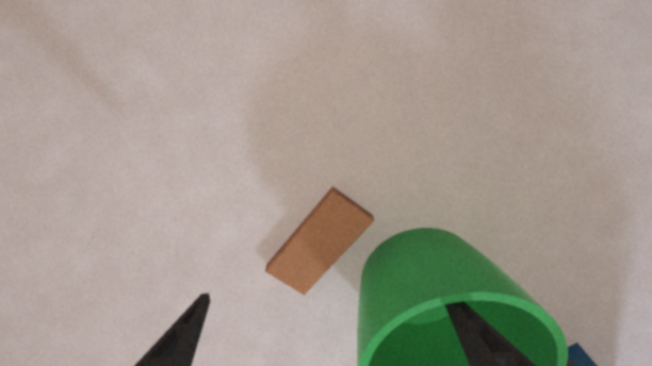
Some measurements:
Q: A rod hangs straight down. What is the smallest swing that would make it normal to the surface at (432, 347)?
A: Approx. 80 deg
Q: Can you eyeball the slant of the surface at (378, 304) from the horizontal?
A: Approx. 84 deg
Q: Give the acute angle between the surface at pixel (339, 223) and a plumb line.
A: Approx. 90 deg
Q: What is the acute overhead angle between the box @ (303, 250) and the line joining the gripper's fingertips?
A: Approx. 52 deg
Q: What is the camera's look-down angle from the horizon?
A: Approx. 68 deg
